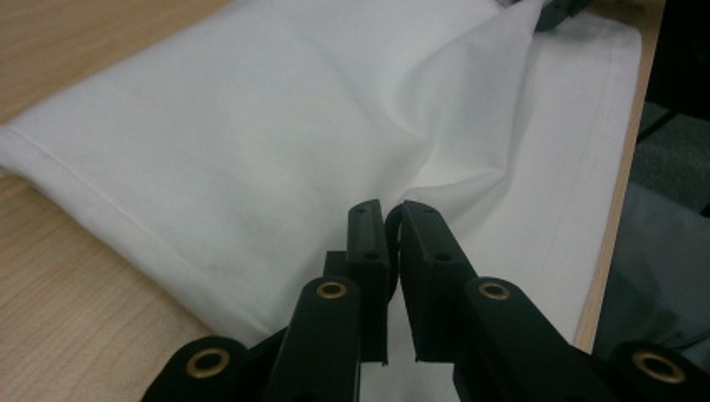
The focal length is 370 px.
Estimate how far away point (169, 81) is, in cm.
18.1
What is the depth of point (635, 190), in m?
0.337
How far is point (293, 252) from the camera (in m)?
0.127
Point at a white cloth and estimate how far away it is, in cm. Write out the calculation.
Pixel: (312, 106)
Endpoints: (14, 172), (615, 172)
Apparent span = 615 - 14 = 601 px
True span: about 27.1 cm
Distance = focal length * true span / apparent span = 370 * 27.1 / 601 = 16.7 cm
